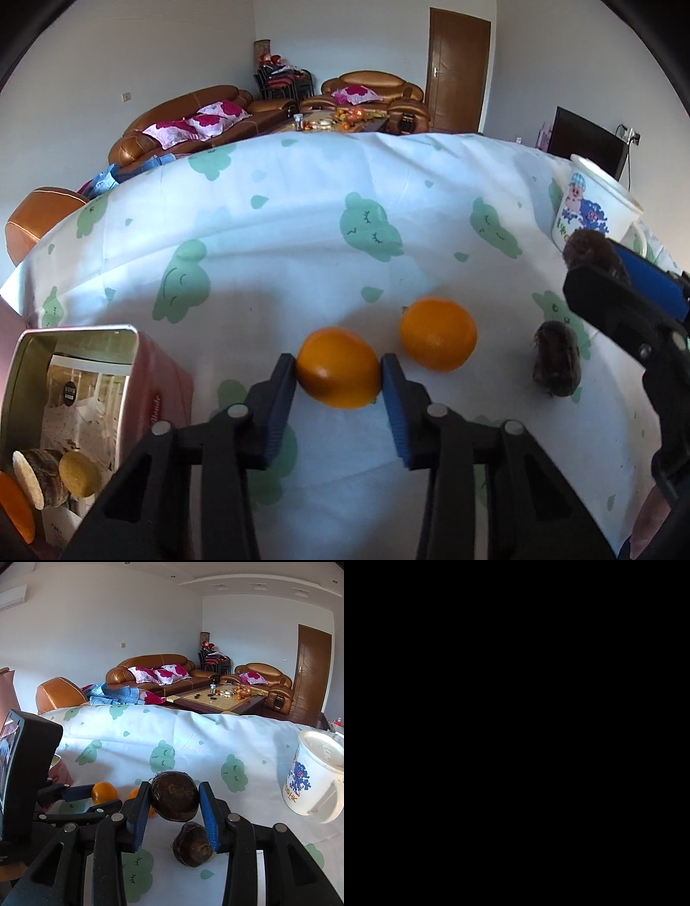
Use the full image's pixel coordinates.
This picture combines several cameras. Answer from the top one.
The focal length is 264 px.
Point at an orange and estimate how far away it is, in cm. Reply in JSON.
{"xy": [338, 366], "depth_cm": 10.3}
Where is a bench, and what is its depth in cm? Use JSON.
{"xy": [280, 241], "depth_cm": 18.4}
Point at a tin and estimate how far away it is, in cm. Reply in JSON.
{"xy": [143, 380], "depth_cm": 8.1}
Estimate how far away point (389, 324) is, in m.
0.147
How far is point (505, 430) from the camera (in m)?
0.061
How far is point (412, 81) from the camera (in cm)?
271.7
